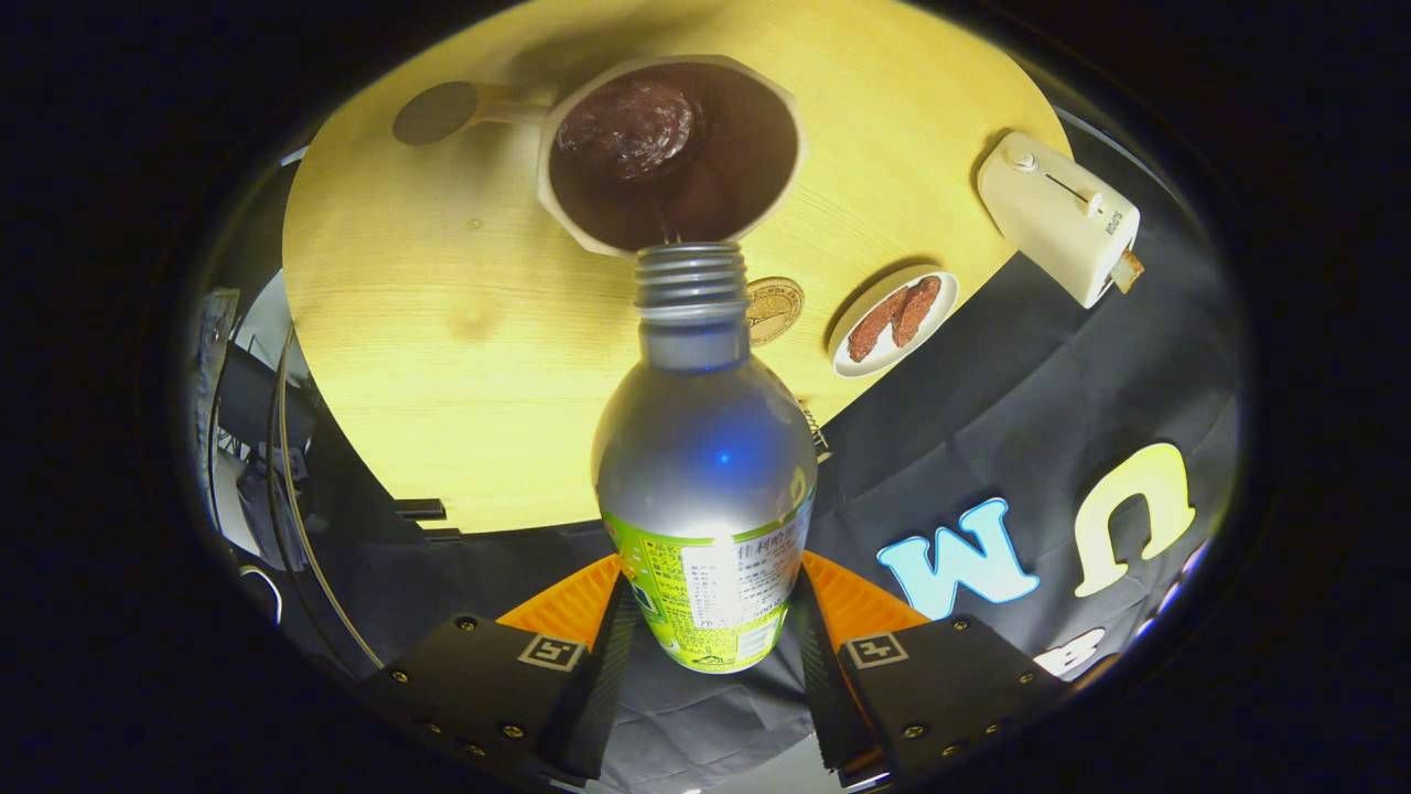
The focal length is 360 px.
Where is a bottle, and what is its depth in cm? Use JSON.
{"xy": [702, 442], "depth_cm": 7.4}
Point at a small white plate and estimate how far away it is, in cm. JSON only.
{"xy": [889, 354], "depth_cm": 46.5}
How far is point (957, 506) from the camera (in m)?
0.565
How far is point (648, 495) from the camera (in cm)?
7.5
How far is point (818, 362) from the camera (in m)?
0.441
